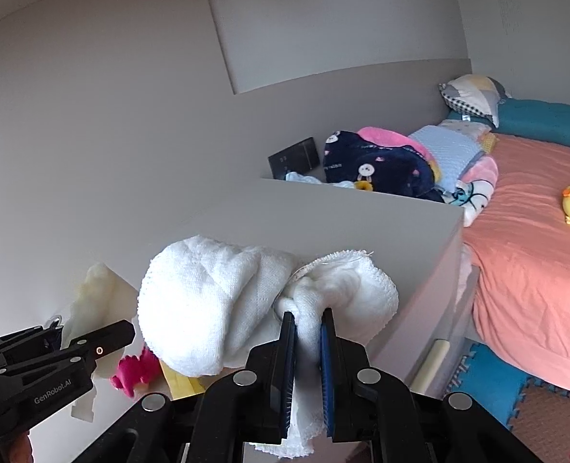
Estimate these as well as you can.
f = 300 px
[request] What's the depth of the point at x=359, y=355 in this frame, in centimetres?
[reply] The camera is separated from the point at x=359, y=355 by 9.2 cm.
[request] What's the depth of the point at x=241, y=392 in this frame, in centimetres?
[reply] The camera is separated from the point at x=241, y=392 by 7.0 cm.
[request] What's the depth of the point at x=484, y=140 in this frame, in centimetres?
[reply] The camera is separated from the point at x=484, y=140 by 119.4 cm.
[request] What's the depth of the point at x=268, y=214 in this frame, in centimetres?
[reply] The camera is separated from the point at x=268, y=214 by 53.4 cm.
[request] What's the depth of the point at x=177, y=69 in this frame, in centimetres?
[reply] The camera is separated from the point at x=177, y=69 by 52.7 cm.
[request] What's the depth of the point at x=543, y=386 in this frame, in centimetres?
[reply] The camera is separated from the point at x=543, y=386 by 61.8 cm.
